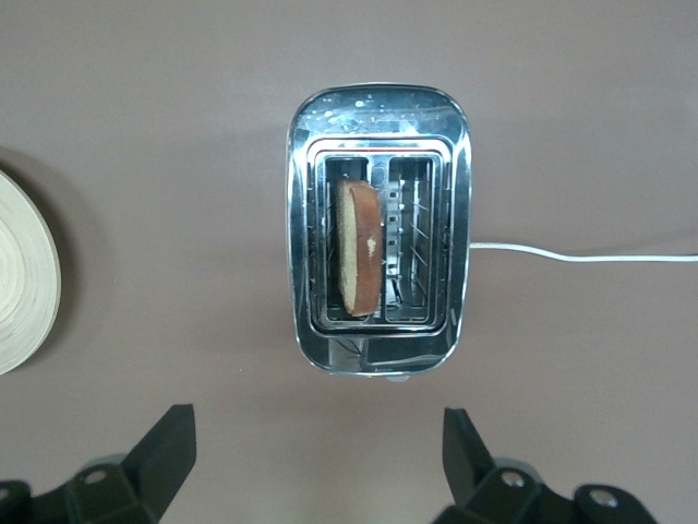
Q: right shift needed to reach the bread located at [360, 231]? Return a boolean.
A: True
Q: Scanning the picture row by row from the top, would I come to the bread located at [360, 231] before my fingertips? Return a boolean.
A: True
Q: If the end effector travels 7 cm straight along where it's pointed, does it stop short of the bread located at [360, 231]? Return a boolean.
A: True
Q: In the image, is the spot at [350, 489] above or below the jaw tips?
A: Below
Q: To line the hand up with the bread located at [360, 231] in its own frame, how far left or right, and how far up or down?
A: 1.8 cm right, 6.6 cm up
